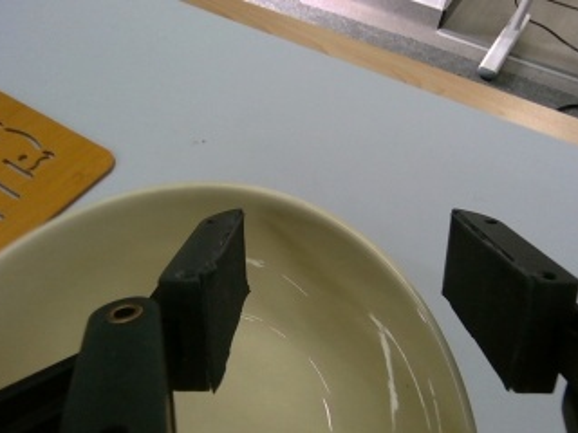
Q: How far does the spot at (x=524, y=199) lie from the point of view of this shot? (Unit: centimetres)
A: 25.5
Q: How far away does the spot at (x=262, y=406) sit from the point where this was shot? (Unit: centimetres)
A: 17.6
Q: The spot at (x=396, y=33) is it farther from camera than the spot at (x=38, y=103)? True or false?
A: true
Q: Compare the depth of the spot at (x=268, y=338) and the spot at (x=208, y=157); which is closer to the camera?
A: spot at (x=268, y=338)
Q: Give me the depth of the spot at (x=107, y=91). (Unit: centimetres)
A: 31.6
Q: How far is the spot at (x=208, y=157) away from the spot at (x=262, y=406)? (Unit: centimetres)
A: 16.6
